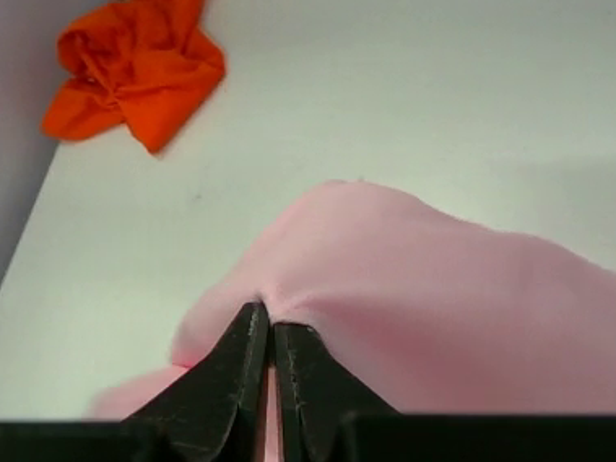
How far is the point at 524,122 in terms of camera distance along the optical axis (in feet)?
1.720

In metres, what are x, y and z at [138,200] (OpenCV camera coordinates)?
(-0.194, -0.035, 0.726)

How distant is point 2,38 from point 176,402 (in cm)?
85.6

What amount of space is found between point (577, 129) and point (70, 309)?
549 mm

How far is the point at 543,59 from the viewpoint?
0.538 metres

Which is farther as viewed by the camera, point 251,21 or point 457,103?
point 251,21

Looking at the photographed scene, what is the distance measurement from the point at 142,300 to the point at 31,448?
655mm

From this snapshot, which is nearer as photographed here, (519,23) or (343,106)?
(519,23)

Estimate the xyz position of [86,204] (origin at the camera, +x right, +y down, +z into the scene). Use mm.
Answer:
(-271, -33, 771)

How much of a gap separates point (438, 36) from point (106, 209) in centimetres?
42.0

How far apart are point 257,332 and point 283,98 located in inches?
22.60

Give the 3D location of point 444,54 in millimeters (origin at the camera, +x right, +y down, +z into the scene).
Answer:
(124, -161, 589)

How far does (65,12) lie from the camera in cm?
87.8

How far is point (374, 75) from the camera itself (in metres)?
0.622

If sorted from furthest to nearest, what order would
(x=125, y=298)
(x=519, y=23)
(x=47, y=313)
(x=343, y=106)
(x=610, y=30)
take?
(x=47, y=313)
(x=125, y=298)
(x=343, y=106)
(x=519, y=23)
(x=610, y=30)

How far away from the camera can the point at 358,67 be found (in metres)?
0.635

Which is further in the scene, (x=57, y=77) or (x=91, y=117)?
(x=57, y=77)

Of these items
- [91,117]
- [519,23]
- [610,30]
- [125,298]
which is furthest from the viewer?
[91,117]

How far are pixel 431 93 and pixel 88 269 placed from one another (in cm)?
42.5

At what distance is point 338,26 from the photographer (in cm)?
66.9

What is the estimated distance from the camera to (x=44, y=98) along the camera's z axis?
865 millimetres

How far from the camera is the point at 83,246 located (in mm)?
745

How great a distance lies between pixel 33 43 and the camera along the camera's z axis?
33.14 inches
